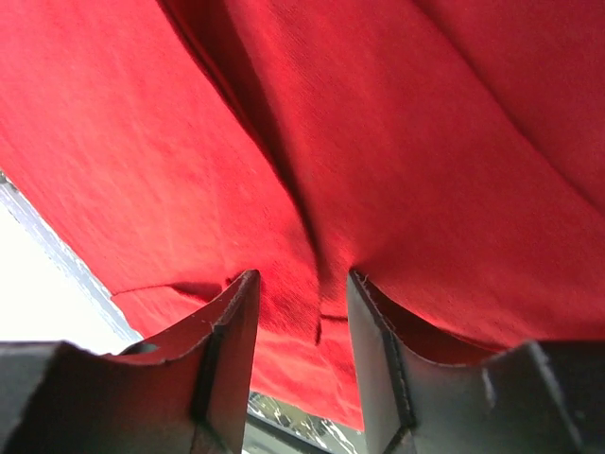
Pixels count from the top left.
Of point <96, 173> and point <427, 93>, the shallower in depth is point <427, 93>.
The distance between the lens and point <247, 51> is 12 cm.
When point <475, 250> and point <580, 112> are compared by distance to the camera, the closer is point <580, 112>.
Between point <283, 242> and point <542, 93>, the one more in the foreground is point <542, 93>.
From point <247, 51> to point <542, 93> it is 8 cm.
